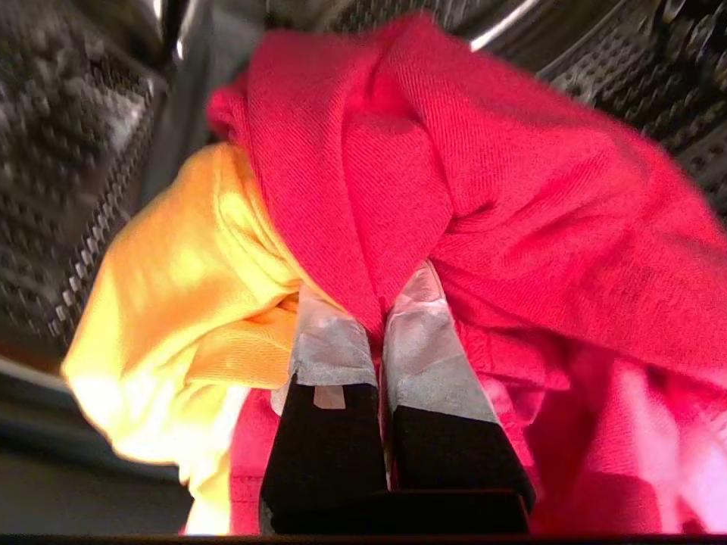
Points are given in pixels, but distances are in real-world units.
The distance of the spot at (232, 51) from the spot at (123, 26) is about 104 millimeters.
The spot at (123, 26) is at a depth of 443 millimeters.
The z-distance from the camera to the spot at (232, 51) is 461 millimeters.
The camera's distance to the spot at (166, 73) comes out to 443 millimeters.
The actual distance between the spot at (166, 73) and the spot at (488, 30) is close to 311 millimeters.
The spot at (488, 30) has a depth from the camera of 484 millimeters.
